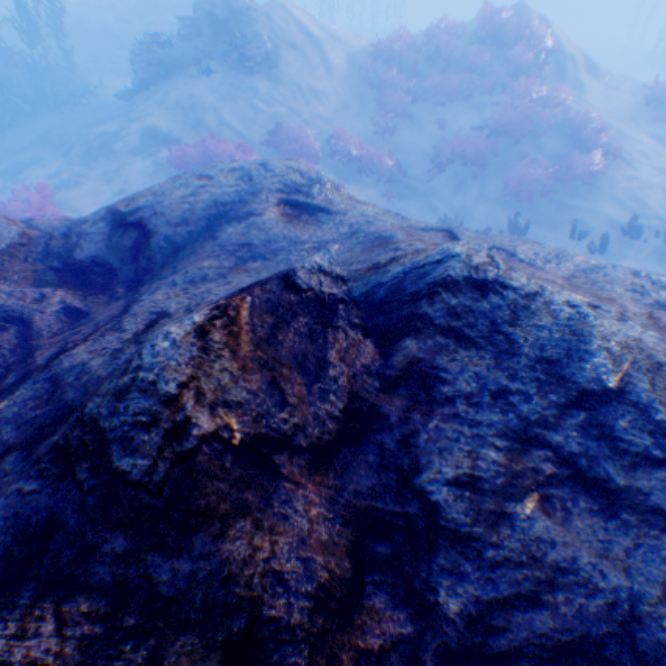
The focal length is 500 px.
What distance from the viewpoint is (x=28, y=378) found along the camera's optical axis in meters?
4.01

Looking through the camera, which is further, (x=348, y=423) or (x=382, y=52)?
(x=382, y=52)

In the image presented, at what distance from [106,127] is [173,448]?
58.0 ft

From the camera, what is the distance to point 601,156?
15.3 meters

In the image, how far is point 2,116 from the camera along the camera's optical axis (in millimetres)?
19263

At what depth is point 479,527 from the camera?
3.18m

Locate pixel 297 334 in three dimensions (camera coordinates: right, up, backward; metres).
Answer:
(-0.22, -0.01, -3.03)

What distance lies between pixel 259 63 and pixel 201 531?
1783cm

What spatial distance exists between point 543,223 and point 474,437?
13.0 meters

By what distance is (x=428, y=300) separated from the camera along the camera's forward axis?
3611 mm

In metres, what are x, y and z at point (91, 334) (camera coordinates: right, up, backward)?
(-2.14, -0.01, -4.44)

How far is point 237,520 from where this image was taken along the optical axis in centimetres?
247

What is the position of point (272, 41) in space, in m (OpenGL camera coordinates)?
(-2.13, 10.26, -17.38)

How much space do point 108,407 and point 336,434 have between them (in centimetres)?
140

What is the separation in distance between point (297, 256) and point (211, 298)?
1.48m

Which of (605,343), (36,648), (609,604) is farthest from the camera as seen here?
(605,343)

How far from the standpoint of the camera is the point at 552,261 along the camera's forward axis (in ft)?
19.8

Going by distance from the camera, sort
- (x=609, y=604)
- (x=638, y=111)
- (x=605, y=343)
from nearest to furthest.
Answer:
1. (x=609, y=604)
2. (x=605, y=343)
3. (x=638, y=111)

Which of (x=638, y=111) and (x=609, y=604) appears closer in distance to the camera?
(x=609, y=604)

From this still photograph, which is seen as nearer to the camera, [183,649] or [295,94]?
[183,649]

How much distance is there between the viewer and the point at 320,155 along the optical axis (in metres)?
15.6

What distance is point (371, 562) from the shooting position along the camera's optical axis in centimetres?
305

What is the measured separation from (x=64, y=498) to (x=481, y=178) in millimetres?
15980
